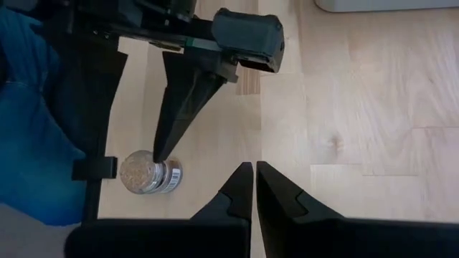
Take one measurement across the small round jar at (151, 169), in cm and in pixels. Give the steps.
Physical size ≈ 3.6 cm
Edges: (151, 152), (151, 193)
Size in the image = 193 − 152 = 41 px
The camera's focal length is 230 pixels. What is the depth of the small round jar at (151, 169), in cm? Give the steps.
Distance from the camera = focal length × physical size ÷ size in the image = 230 × 3.6 ÷ 41 = 20.2 cm
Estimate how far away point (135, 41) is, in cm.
29.9
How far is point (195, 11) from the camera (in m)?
0.29
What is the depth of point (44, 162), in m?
0.51
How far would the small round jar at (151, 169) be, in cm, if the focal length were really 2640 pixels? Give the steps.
Distance from the camera = focal length × physical size ÷ size in the image = 2640 × 3.6 ÷ 41 = 231.8 cm
